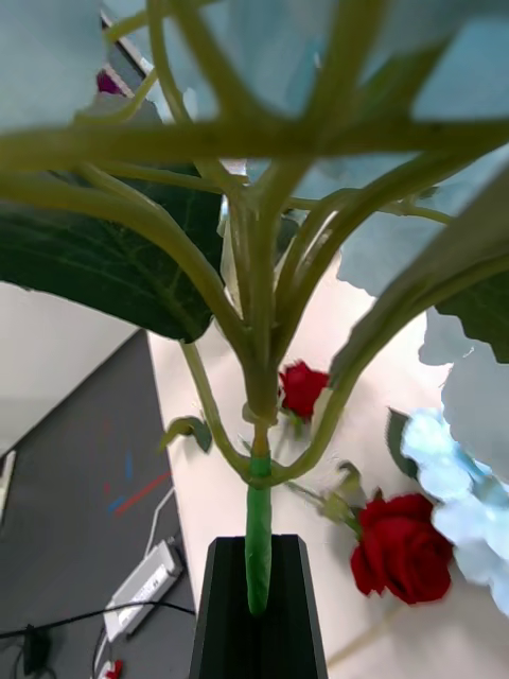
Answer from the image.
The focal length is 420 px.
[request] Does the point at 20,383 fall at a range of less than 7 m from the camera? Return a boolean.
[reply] true
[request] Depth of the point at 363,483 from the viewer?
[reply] about 0.45 m
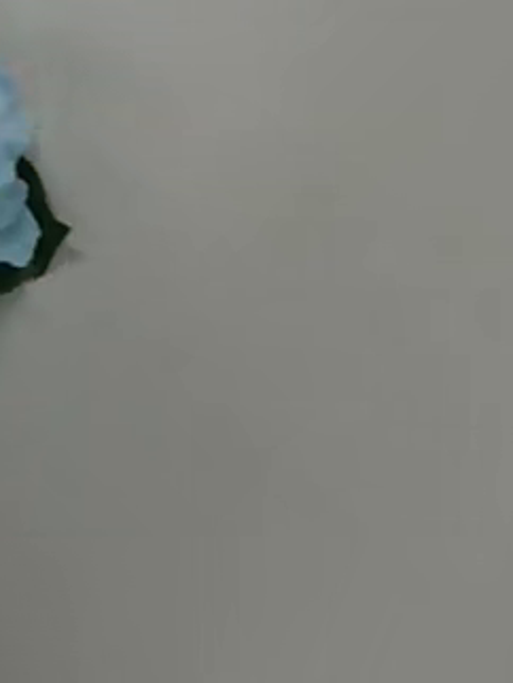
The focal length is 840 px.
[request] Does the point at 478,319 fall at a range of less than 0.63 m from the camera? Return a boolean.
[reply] true
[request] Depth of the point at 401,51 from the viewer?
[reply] about 0.37 m
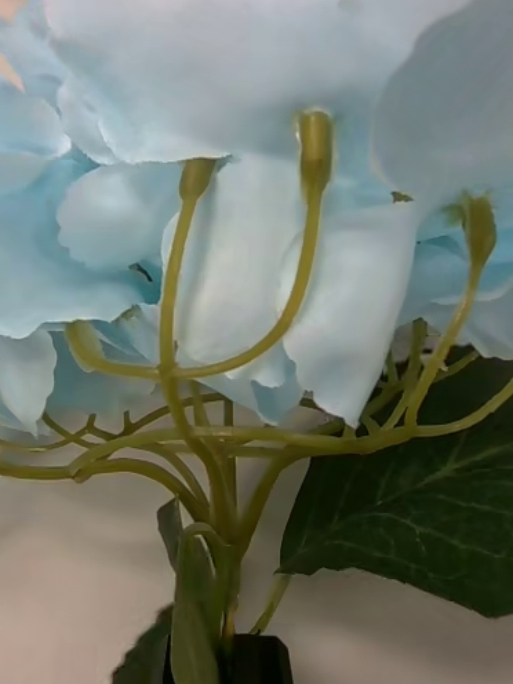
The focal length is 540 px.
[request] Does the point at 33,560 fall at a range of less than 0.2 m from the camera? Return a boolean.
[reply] true
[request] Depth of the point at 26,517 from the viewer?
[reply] about 0.14 m
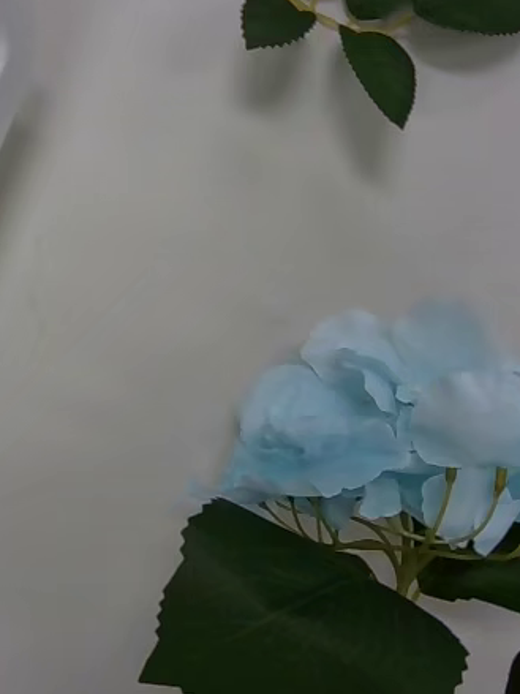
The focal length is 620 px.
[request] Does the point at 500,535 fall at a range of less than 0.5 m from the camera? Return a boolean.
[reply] true
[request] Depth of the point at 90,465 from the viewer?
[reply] about 0.26 m
